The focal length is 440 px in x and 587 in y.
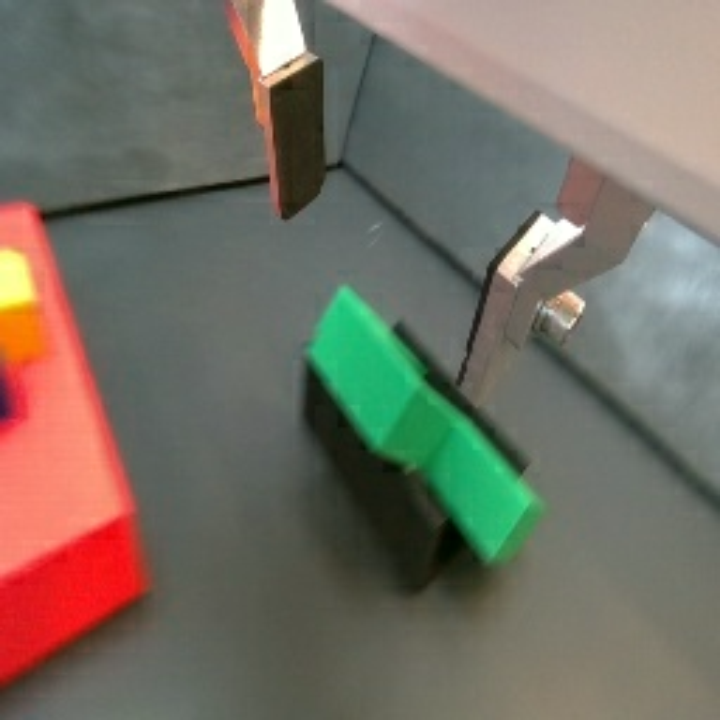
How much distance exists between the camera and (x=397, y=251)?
0.476 m

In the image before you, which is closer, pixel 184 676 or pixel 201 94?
pixel 184 676

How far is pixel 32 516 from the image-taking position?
176 millimetres

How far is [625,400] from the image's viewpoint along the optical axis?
36.1 centimetres

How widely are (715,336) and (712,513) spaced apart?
0.342 ft

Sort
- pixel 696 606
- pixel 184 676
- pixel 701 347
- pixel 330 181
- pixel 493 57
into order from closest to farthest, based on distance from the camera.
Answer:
pixel 493 57, pixel 184 676, pixel 696 606, pixel 701 347, pixel 330 181

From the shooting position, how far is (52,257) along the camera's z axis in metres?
0.373

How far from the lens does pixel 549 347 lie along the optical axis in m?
0.409

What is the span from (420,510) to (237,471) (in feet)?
0.385

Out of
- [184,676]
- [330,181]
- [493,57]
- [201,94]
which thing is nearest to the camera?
[493,57]

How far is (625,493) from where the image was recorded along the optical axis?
1.027 ft

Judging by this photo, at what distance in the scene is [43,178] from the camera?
40.0 cm

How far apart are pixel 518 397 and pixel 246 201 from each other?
0.326 meters

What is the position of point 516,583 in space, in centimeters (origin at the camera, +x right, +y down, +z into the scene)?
(9.6, 9.7, 25.6)

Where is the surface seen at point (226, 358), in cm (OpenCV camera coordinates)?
(-9.4, -0.3, 33.2)

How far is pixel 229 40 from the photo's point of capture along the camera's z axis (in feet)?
1.639

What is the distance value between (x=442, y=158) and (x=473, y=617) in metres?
0.391

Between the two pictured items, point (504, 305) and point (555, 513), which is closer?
point (504, 305)

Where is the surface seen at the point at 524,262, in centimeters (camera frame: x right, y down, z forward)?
(4.2, -1.8, 10.7)

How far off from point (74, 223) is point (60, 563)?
31.6cm

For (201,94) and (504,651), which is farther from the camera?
(201,94)

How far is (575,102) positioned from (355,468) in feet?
0.708

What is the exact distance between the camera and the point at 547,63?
62 millimetres
